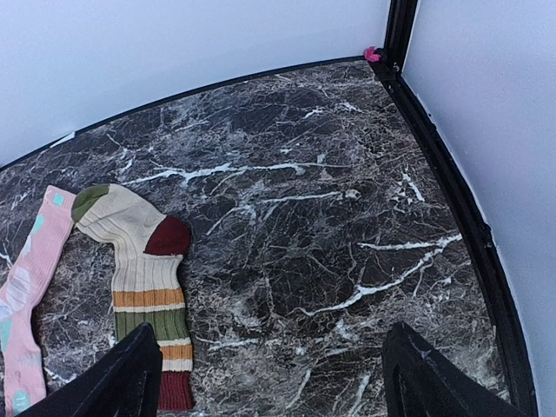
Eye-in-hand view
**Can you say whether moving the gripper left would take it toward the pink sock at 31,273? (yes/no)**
Yes.

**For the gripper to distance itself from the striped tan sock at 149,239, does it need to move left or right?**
right

